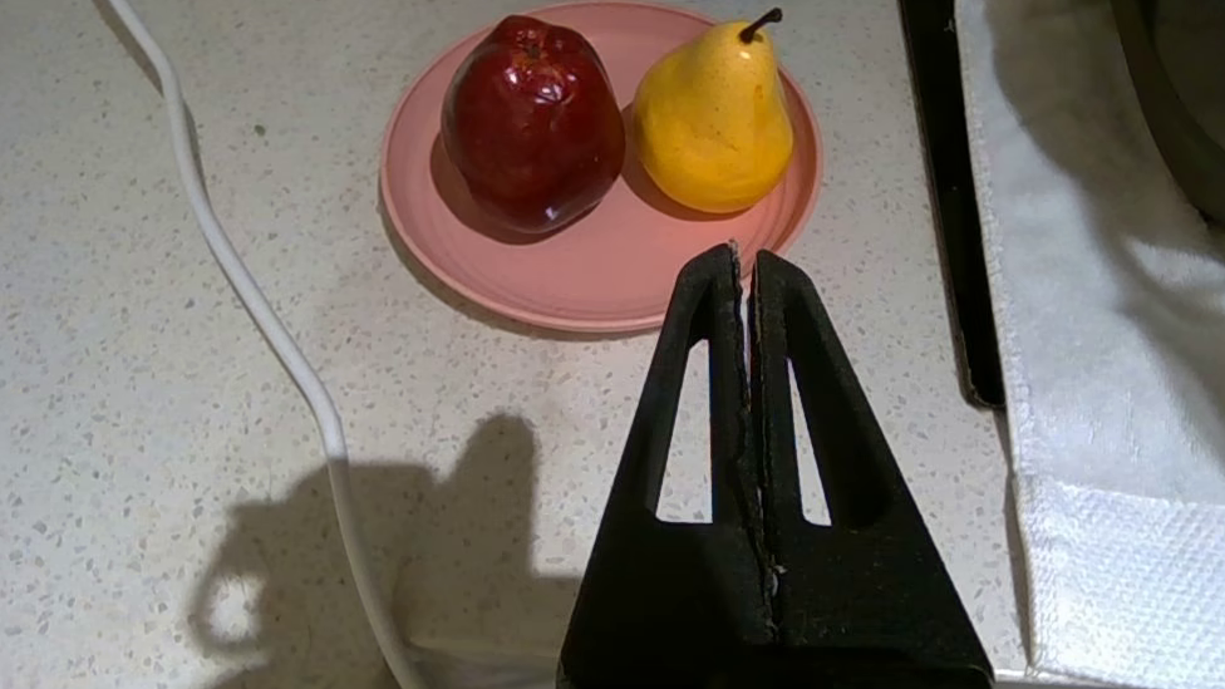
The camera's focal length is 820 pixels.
<question>Is the yellow pear more than 10 cm wide from edge to edge?
Options: Yes | No</question>
<answer>No</answer>
<question>Starting from the pink plate at <583, 280>, which way in the image do you go to reach the yellow pear: up or down?
Options: up | down</question>
<answer>up</answer>
<question>Is the red apple too wide to fit in the gripper, which opens to 3 cm?
Options: No | Yes</question>
<answer>Yes</answer>
<question>In the image, is the red apple up or down from the pink plate at <583, 280>?
Options: down | up</question>
<answer>up</answer>
